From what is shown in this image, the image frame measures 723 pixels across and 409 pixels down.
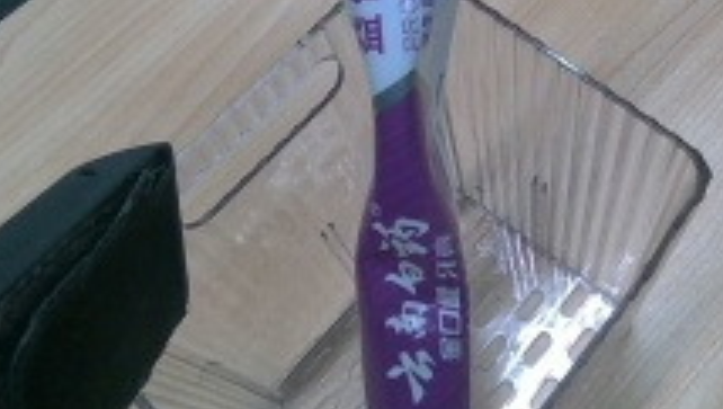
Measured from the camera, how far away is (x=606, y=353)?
9.25 inches

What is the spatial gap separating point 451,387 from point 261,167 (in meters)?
0.072

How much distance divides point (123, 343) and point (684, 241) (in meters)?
0.213

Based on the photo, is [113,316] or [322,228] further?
[322,228]

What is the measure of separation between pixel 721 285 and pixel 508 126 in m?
0.099

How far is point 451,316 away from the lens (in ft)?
0.592

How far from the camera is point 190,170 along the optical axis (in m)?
0.164

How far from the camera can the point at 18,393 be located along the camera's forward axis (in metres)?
0.064

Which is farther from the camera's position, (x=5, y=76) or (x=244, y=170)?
(x=5, y=76)

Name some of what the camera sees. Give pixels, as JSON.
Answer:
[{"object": "clear plastic holder", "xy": [589, 218]}]

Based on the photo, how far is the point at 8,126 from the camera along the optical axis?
0.331m

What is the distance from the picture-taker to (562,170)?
193 millimetres

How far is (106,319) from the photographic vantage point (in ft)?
0.252

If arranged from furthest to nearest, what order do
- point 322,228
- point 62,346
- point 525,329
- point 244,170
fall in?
point 525,329 → point 322,228 → point 244,170 → point 62,346

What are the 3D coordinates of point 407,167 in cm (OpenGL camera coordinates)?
(1.0, 0.8, -15.8)

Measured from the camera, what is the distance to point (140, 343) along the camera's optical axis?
0.279 ft

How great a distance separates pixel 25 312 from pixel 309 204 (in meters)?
0.142

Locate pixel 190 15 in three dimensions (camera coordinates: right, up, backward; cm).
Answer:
(-7.8, 8.8, -33.8)
